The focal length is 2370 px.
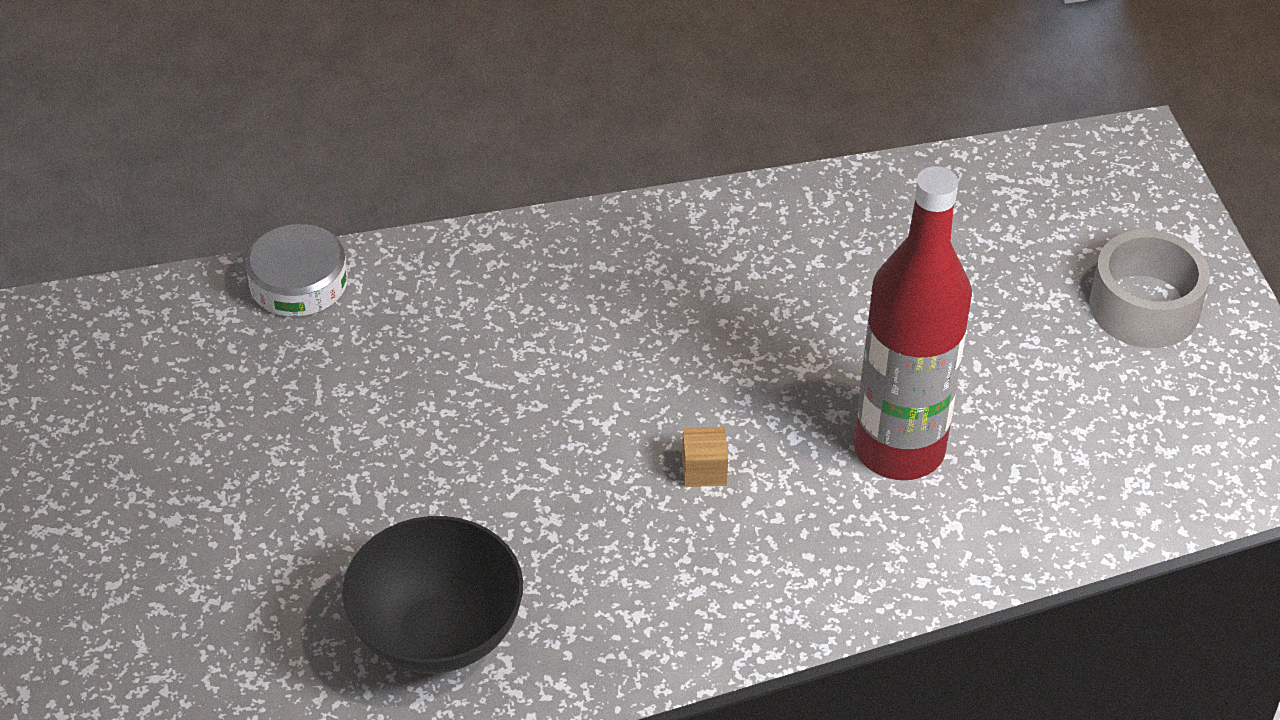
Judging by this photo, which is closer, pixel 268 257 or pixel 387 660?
pixel 387 660

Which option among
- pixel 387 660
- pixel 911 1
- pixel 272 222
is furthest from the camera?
pixel 911 1

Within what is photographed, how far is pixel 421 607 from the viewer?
6.008 feet

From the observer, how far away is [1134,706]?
1.39m

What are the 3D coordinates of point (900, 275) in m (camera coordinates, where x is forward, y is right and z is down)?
(1.777, 0.195, -0.063)

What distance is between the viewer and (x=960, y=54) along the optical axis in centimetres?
342.9

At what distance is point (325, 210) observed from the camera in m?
3.21

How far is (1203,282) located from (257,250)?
2.649 ft

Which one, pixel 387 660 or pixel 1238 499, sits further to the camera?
pixel 1238 499

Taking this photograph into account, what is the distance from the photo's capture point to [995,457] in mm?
1940

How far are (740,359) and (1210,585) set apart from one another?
0.74 m

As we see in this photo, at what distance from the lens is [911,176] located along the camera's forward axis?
2159 millimetres

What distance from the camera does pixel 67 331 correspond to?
2.02m

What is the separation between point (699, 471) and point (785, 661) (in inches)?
7.16

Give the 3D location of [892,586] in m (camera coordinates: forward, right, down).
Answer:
(1.853, 0.197, 0.177)

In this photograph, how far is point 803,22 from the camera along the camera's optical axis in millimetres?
3473

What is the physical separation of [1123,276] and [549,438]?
531mm

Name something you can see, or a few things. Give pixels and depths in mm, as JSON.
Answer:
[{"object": "can", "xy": [296, 270], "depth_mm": 2026}, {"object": "bottle", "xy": [914, 341], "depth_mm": 1799}]
